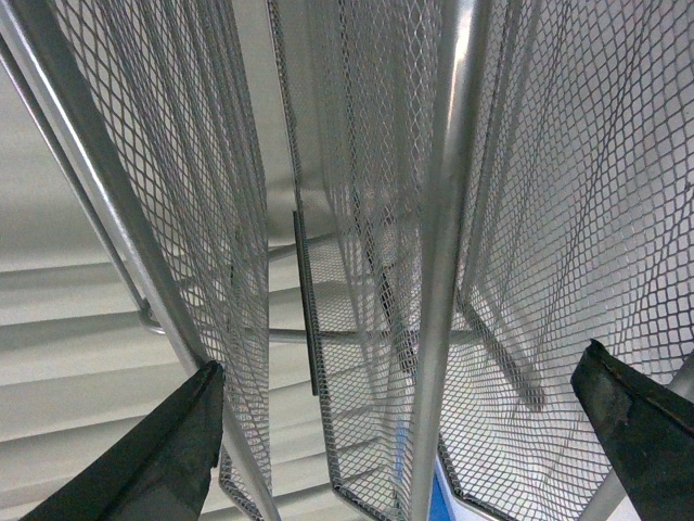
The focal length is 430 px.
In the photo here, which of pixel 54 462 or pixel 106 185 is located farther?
pixel 54 462

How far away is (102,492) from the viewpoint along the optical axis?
6.3 cm

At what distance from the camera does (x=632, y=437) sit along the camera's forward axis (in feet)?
0.271

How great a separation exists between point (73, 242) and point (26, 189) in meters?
0.062

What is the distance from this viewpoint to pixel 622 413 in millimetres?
85

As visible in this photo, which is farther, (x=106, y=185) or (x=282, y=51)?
(x=282, y=51)

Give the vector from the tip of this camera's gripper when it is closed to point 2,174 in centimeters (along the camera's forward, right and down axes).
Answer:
(27.2, -30.8, -10.2)

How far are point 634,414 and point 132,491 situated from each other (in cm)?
8.9

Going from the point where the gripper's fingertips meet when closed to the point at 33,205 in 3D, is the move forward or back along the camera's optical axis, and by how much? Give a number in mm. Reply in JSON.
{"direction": "forward", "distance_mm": 294}

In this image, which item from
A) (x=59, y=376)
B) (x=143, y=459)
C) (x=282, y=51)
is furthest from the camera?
(x=59, y=376)

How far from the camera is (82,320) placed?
47.2 cm

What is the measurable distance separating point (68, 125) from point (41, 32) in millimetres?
14

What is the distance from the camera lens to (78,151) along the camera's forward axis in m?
0.072

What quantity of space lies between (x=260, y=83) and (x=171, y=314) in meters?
0.342

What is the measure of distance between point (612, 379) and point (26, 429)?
657mm

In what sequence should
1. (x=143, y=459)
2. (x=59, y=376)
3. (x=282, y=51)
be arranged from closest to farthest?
(x=143, y=459)
(x=282, y=51)
(x=59, y=376)

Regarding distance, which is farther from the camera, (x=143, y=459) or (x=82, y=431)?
(x=82, y=431)

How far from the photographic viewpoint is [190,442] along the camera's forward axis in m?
0.082

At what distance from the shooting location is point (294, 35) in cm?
36.1

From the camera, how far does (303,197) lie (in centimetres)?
43.6

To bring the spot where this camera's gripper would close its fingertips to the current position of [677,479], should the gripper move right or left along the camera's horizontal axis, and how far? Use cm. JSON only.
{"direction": "right", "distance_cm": 4.9}

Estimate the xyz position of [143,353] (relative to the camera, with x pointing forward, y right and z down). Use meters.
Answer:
(0.519, -0.246, 0.106)

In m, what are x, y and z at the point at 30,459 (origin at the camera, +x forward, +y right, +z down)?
(0.554, -0.410, 0.251)

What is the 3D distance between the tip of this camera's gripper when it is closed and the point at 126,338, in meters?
0.485

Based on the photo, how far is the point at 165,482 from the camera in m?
0.074

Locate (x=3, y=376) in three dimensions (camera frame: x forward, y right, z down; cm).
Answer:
(46.9, -37.7, 12.1)
